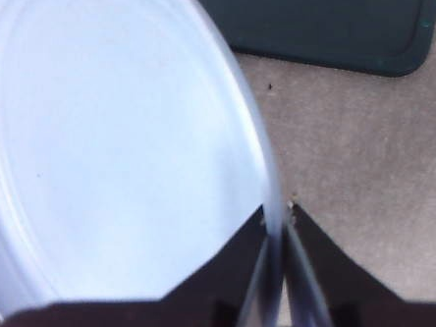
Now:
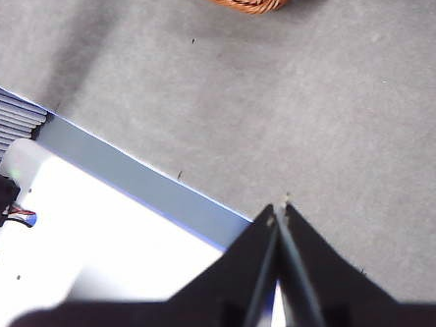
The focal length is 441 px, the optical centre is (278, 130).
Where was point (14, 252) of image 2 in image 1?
out of view
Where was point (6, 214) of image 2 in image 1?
out of view
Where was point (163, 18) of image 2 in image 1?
out of view
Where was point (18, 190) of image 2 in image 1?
out of view
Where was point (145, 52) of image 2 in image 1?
out of view
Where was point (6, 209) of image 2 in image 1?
out of view
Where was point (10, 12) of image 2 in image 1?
out of view
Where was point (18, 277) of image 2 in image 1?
out of view
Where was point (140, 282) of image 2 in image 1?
out of view
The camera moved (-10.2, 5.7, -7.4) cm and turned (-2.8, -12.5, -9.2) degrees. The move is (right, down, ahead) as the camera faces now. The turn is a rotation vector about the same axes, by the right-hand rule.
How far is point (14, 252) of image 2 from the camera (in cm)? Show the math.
Same point in image 1: out of view, so can't triangulate
Estimated depth ~ 55.0 cm
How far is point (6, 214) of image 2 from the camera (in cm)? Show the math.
Same point in image 1: out of view, so can't triangulate
Estimated depth ~ 56.5 cm
